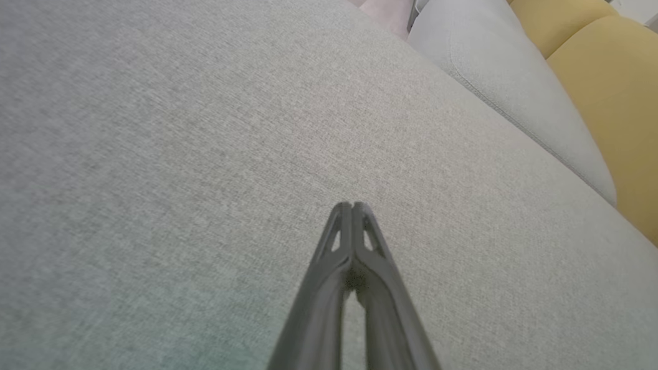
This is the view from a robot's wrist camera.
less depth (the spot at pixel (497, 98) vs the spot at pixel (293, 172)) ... The spot at pixel (293, 172)
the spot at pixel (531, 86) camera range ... 0.651 m
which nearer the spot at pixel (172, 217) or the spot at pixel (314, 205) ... The spot at pixel (172, 217)
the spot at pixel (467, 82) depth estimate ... 0.564 m
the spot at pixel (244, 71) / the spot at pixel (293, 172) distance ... 0.075 m
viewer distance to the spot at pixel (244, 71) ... 0.189 m
